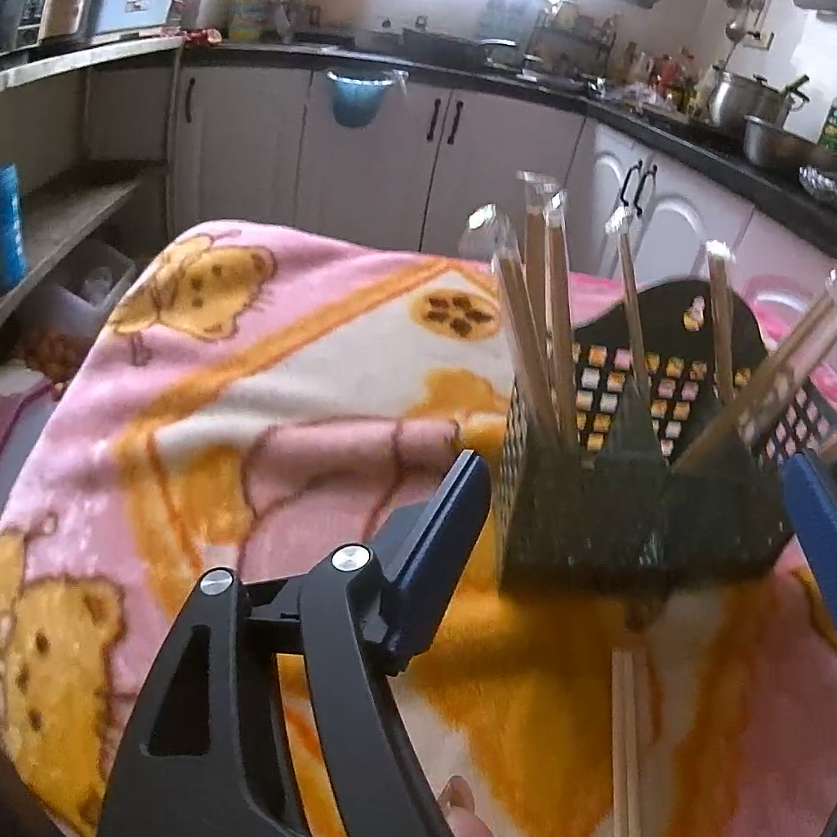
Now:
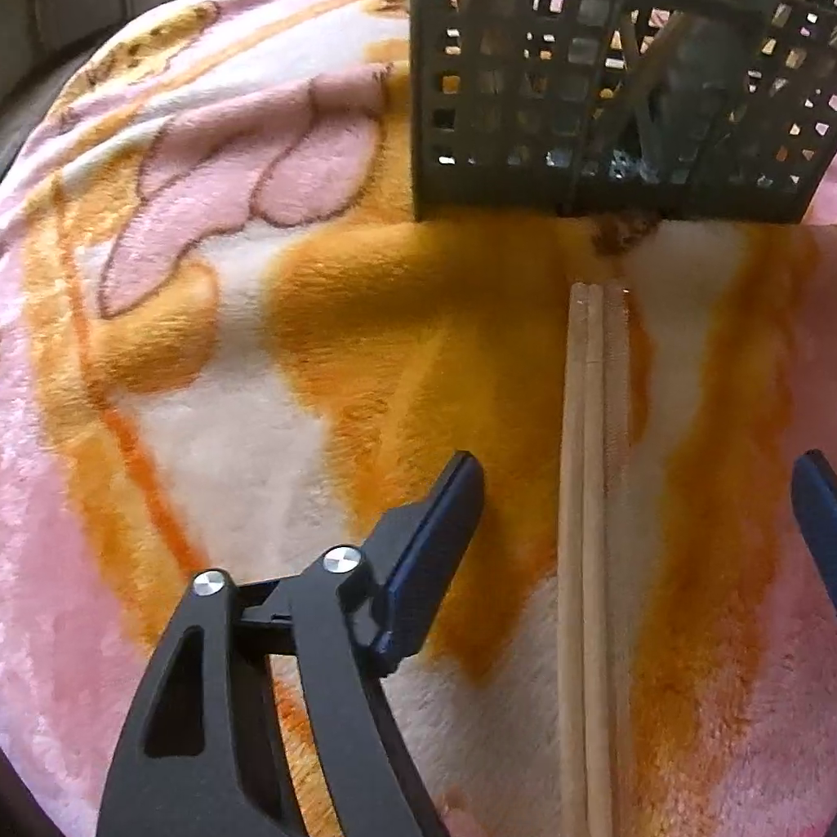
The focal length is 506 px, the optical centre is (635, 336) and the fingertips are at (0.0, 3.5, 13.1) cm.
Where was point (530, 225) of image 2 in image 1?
[582, 607]
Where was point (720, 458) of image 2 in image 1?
[702, 752]
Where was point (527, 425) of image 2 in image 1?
[591, 740]
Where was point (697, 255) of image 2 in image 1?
[692, 621]
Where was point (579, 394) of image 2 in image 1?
[620, 721]
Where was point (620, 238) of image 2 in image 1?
[643, 617]
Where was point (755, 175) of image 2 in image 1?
[737, 552]
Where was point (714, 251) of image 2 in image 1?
[704, 617]
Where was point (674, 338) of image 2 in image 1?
[676, 678]
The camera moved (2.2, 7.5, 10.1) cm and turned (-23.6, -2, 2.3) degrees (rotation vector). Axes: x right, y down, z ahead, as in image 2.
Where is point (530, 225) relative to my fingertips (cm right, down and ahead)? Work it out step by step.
In image 1: (582, 607)
Lens distortion: too large to triangulate
Depth by eye ~ 17.3 cm
Right of the camera ~ -3.7 cm
Down from the camera ~ -3.9 cm
From the fingertips = (right, down, depth) - fingertips = (-3.7, -3.9, 17.3) - (0.0, 3.5, 13.1) = (-3.7, -7.4, 4.2) cm
Between the fingers? no
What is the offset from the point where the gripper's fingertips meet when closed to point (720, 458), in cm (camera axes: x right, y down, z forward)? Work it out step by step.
In image 1: (702, 752)
Lens distortion: too large to triangulate
Depth by eye ~ 14.5 cm
Right of the camera = (x - centre x) * depth / focal length = (720 - 635) * 14.5 / 506 = 2.4 cm
Down from the camera = (y - centre y) * depth / focal length = (458 - 336) * 14.5 / 506 = 3.5 cm
From the fingertips = (right, down, depth) - fingertips = (2.4, 3.5, 14.5) - (0.0, 3.5, 13.1) = (2.4, 0.0, 1.4) cm
Between the fingers? maybe
